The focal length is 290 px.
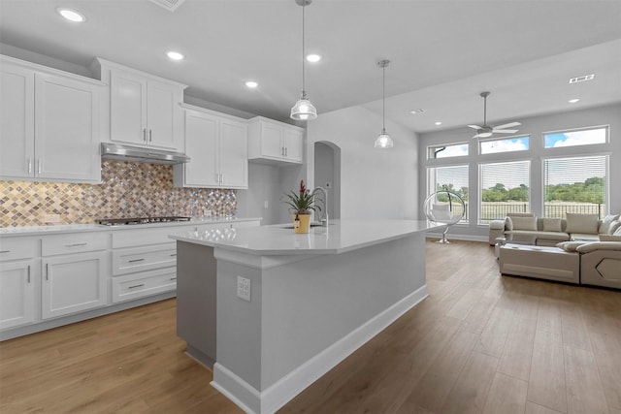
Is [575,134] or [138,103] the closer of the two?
[138,103]

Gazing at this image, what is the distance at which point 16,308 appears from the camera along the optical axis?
2420 millimetres

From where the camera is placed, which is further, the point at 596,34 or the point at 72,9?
the point at 596,34

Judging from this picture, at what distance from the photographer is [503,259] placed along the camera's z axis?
14.4 feet

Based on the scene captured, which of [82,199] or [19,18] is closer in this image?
[19,18]

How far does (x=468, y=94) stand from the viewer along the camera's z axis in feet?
18.0

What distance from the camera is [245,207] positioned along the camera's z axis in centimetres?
480

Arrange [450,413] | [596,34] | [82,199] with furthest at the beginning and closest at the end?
[82,199] → [596,34] → [450,413]

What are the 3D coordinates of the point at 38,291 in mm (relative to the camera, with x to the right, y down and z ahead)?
(-2374, 736, 2516)

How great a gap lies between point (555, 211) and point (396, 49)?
696cm

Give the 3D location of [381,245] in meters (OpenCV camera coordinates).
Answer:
(0.65, 0.35, 2.64)

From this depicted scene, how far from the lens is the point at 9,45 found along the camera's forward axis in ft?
9.10

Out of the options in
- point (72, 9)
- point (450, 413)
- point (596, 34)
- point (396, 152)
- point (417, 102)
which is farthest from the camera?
point (396, 152)

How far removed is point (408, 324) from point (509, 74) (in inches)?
170

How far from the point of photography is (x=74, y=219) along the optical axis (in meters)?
3.13

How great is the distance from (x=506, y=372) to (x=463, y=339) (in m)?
0.47

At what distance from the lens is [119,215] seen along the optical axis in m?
3.47

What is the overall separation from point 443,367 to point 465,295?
1783 millimetres

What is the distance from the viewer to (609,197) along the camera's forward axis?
21.2 ft

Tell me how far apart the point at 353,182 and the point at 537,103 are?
4197 mm

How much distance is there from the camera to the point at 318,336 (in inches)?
76.5

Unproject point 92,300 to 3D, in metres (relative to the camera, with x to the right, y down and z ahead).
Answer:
(-2.12, 0.91, 2.80)

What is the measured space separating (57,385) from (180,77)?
10.4 ft
